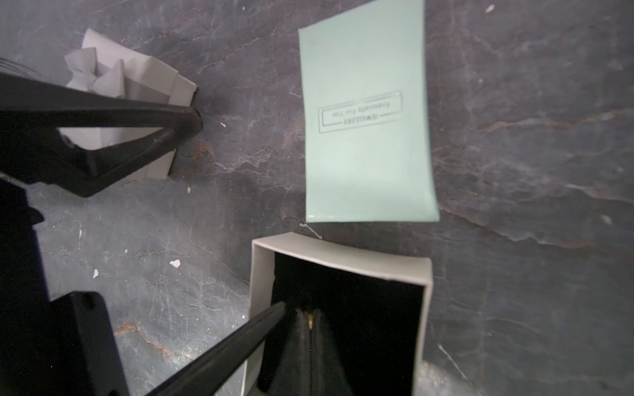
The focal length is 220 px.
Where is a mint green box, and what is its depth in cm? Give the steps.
Location: (362, 54)
Edges: (305, 114), (426, 109)
Size in pixels = sqrt((426 - 305)^2 + (114 - 109)^2) = 121 px
Actual size ≈ 4.6 cm
Depth = focal length * actual size / size in pixels = 220 * 4.6 / 121 = 8.4 cm
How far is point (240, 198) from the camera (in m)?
0.146
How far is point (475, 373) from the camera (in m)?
0.094
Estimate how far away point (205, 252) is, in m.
0.158
